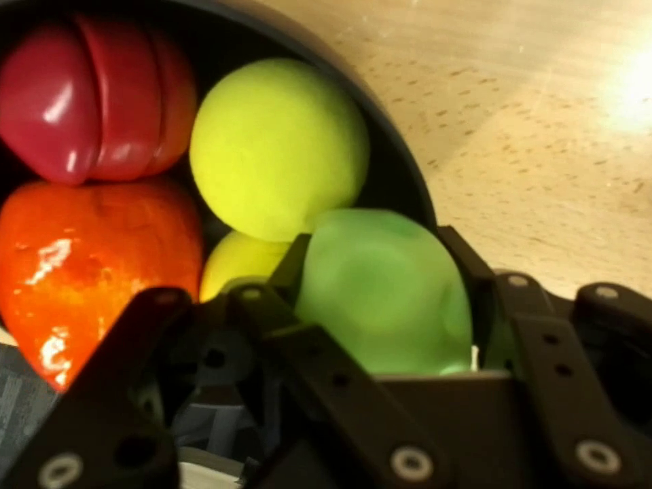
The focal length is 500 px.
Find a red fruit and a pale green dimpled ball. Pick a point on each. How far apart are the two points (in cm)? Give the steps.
Red fruit: at (93, 243), depth ≈ 15.5 cm
Pale green dimpled ball: at (280, 140), depth ≈ 14.6 cm
Difference across the image ≈ 6.6 cm
Depth difference = 15.5 - 14.6 = 0.9 cm
Straight-line distance = √(difference across the image² + depth difference²) = √(6.6² + 0.9²) = 6.7 cm
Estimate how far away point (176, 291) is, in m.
0.121
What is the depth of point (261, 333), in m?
0.100
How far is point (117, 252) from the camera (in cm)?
15.7
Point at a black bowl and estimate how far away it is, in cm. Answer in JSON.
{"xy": [223, 31], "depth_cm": 16.4}
